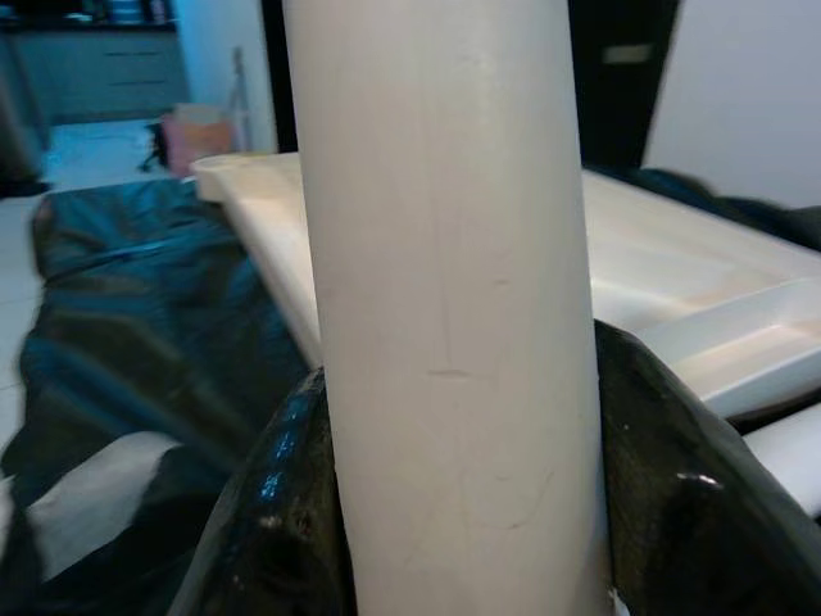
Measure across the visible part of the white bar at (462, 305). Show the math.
Real size ≈ 3.6 cm
Edge pixels: (320, 317), (589, 295)
Apparent size = √((589 − 320)² + (317 − 295)²) = 270 px
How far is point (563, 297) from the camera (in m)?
0.065
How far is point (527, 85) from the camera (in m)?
0.062
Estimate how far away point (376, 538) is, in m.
0.063
